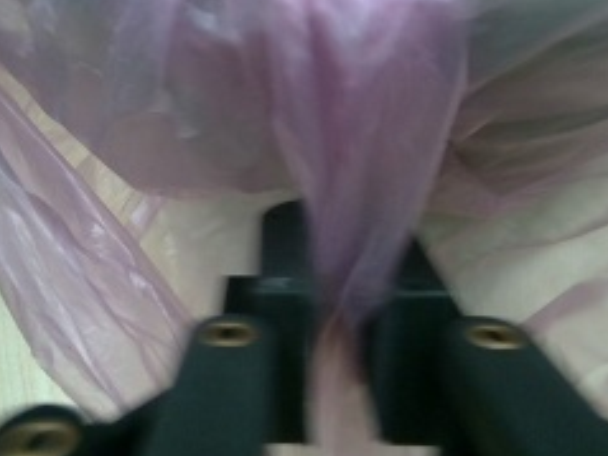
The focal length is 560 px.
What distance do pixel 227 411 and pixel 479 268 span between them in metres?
0.21

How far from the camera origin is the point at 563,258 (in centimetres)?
25.1

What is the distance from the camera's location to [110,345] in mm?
233

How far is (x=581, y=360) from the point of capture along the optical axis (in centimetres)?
23.2

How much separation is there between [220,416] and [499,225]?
223 mm

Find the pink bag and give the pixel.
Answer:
(357, 243)

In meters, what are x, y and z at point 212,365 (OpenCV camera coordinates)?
(-0.011, 0.016, 0.064)

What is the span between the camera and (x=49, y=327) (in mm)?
237

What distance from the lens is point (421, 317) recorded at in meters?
0.08

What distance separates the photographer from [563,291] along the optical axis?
0.803 ft

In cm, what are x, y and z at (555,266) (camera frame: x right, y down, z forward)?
(11.0, 1.6, 25.0)

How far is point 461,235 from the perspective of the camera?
0.25m

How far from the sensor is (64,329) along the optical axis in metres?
0.24
